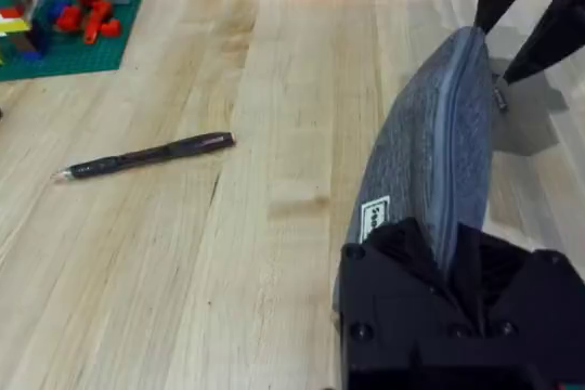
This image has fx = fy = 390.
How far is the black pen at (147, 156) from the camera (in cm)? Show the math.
Real size ≈ 14.7 cm
Edges: (55, 178), (233, 137)
Apparent size = √((233 − 55)² + (178 − 137)²) = 183 px
Depth = focal length × real size / apparent size = 390 × 14.7 / 183 = 31.3 cm
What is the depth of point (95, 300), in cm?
25.6
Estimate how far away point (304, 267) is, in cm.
26.5
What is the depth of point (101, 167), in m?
0.31
